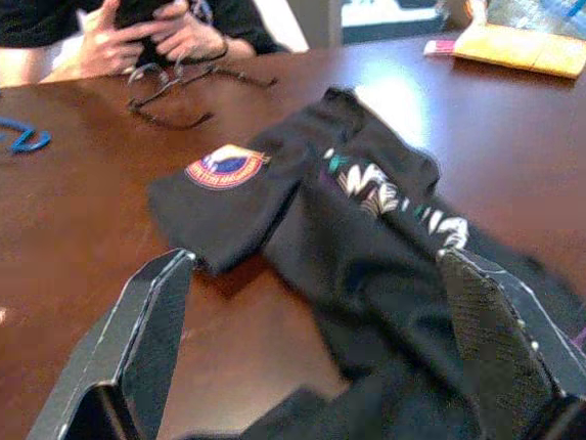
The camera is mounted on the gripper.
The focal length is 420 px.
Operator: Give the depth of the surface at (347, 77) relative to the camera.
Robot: 55.0 cm, roughly.
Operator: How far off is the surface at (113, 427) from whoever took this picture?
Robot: About 6.9 cm from the camera.
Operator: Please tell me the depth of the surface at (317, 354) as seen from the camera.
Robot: Maybe 24.8 cm.
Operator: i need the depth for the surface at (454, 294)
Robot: About 10.4 cm from the camera.
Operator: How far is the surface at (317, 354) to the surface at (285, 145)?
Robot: It's about 20.8 cm.
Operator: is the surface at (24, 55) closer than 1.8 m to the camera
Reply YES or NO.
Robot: YES.
